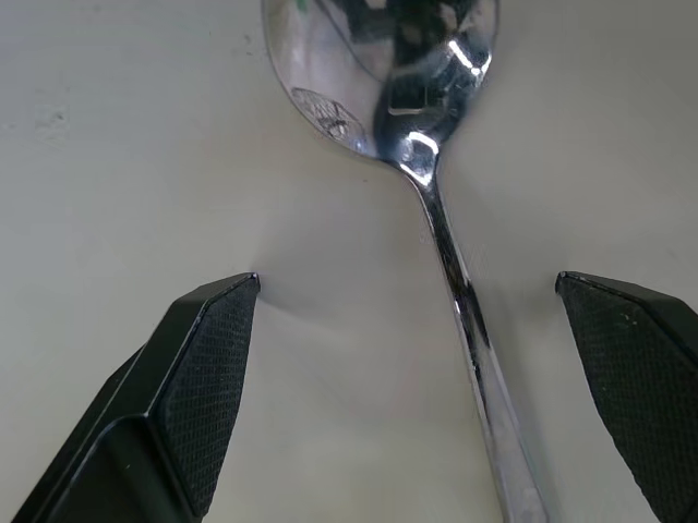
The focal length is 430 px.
What's the distance to point (x=165, y=378) from the camera position? Answer in cm.
Answer: Somewhere near 6.1 cm.
How long would a straight line from point (x=514, y=219) to point (x=420, y=330) be? Answer in cm.
Answer: Around 3.5 cm.
Looking at this photo, what's the depth of point (x=232, y=274)? Answer in cm.
Answer: 10.8 cm.
How distant is point (x=495, y=61) from point (x=366, y=351)? Answer in cm.
Answer: roughly 7.4 cm
Given 4.4 cm, is point (x=514, y=219) nearer the camera than that? Return a boolean.
Answer: False
How far does point (x=420, y=330) lie from the point of view of this shot? Answer in cm.
Answer: Estimated at 10.7 cm.
